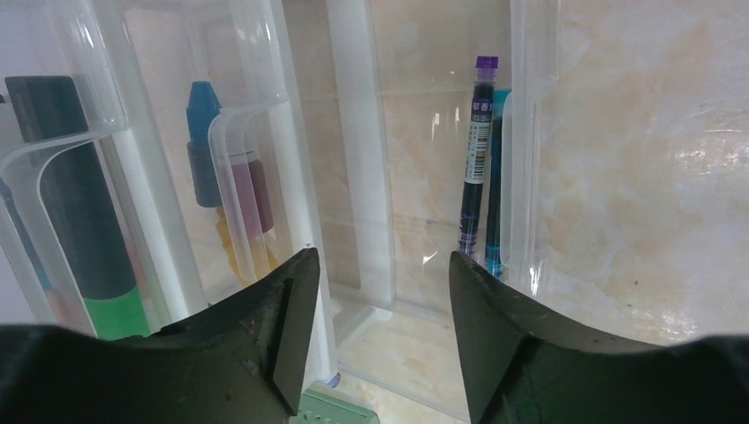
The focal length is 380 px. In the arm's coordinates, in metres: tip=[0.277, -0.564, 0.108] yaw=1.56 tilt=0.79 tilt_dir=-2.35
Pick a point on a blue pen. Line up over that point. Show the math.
Blue pen: pixel (492, 256)
Spot straight below the gripper: (457, 212)
Error right in the image ≈ 0.021 m
Error up in the image ≈ -0.020 m
Image right, in the arm's axes = (cos(yaw), sin(yaw)) = (cos(1.56), sin(1.56)) = (0.011, 1.000)
Image up, in the arm's axes = (-sin(yaw), cos(yaw)) = (-1.000, 0.011)
Move = error right · image right + error up · image up = 0.021 · (0.011, 1.000) + (-0.020) · (-1.000, 0.011) = (0.020, 0.021) m
Goal = tip + move = (0.277, -0.564) + (0.020, 0.021) = (0.297, -0.543) m
Distance to move = √(0.020² + 0.021²) = 0.029 m
Already lined up (within 0.02 m)? 0.029 ≥ 0.02, so no
